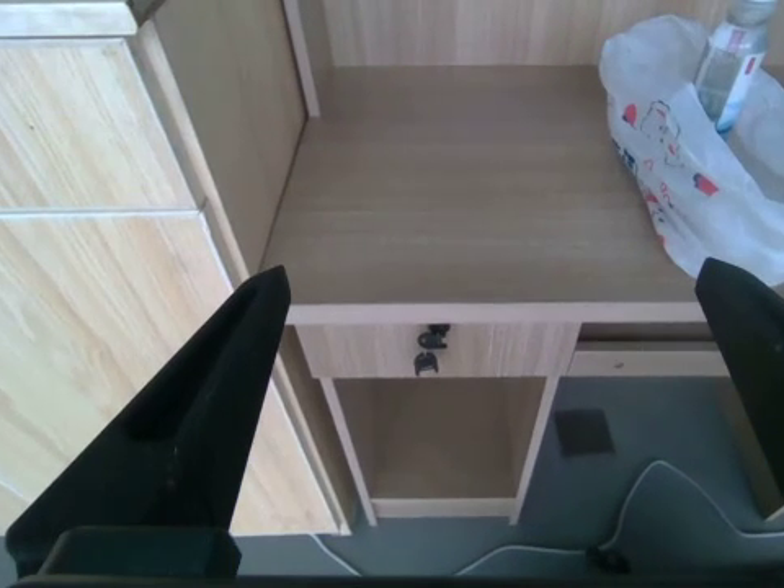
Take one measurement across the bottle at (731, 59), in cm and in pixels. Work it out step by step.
True span ≈ 5.2 cm
Edges: (706, 49), (756, 70)
Span in pixels = √((756 - 706)² + (70 - 49)²) = 54 px
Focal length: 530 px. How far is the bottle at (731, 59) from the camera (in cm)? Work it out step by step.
Depth = focal length · true span / span in pixels = 530 · 5.2 / 54 = 51.0 cm
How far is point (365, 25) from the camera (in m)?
0.739
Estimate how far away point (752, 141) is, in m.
0.561
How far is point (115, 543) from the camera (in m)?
0.064
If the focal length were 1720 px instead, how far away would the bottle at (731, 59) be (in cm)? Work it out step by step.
Depth = focal length · true span / span in pixels = 1720 · 5.2 / 54 = 165.6 cm
